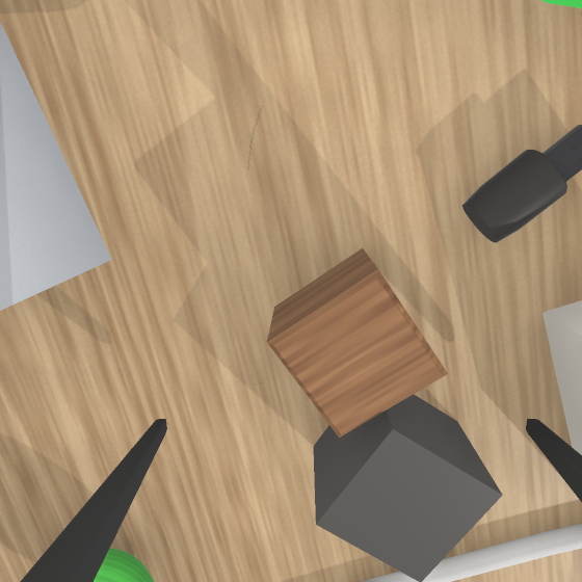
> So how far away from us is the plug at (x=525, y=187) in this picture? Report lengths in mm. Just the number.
104
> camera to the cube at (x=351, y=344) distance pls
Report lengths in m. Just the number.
0.098
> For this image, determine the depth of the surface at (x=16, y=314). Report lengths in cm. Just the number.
13.0
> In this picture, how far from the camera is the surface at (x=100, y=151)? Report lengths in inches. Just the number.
4.6
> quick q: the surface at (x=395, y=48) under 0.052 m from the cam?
No
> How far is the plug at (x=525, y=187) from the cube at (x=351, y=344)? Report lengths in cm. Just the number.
5.6
